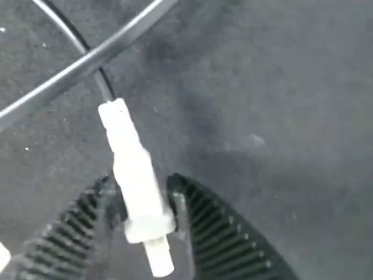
Prompt: depth from camera for the white plug at (137, 181)
Measure in metres.
Response: 0.114

Prompt: So how far away from us is the surface at (239, 150) in this picture, in metres?
Response: 0.144

Prompt: Range to the surface at (365, 92), in metres?
Response: 0.129

Prompt: Range to the surface at (146, 198), in metres?
Response: 0.115

